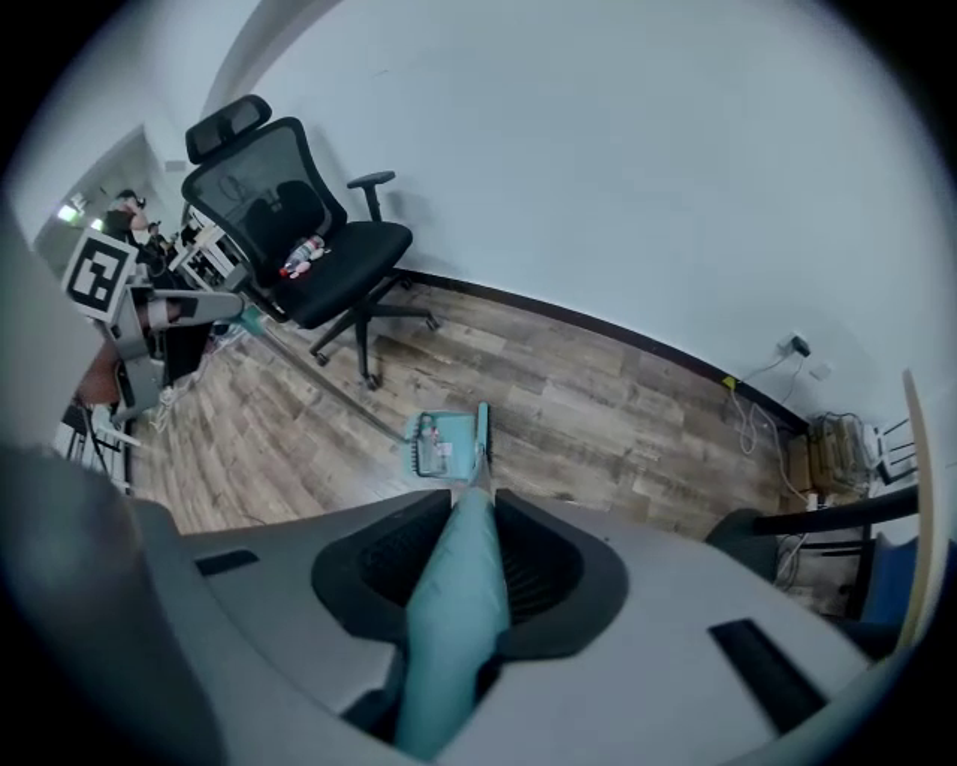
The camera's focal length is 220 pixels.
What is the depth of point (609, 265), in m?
0.659
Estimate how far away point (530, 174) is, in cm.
53.0
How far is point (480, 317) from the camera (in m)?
1.046
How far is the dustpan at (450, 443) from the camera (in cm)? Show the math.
True size ≈ 26.3 cm
Endpoints: (445, 410), (456, 482)
Apparent size = √((456 − 445)² + (482 − 410)²) = 73 px
Distance from the camera = focal length × true size / apparent size = 220 × 26.3 / 73 = 79.3 cm
